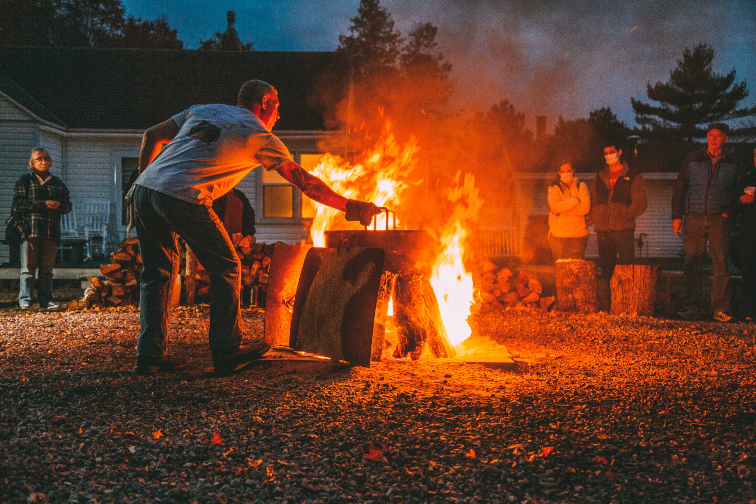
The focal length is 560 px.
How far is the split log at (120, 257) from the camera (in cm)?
736.3
